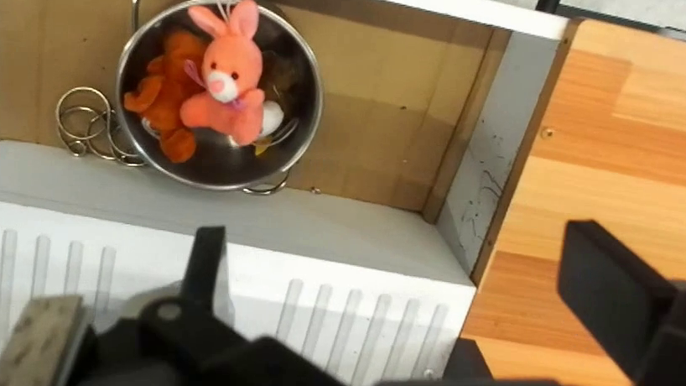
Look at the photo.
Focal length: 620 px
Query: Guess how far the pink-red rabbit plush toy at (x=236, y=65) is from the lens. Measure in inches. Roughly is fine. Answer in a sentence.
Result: Along the camera's viewing axis, the pink-red rabbit plush toy at (x=236, y=65) is 13 in out.
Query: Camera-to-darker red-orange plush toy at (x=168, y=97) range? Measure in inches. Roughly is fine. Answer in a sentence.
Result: The darker red-orange plush toy at (x=168, y=97) appears at a camera distance of 14 in.
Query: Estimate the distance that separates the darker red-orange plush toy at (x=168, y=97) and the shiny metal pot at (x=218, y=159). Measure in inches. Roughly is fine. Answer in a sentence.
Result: The vector from the darker red-orange plush toy at (x=168, y=97) to the shiny metal pot at (x=218, y=159) has a length of 2 in.
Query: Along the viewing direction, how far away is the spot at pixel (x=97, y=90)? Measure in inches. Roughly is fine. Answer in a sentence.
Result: From where the picture was taken, the spot at pixel (x=97, y=90) is about 16 in away.
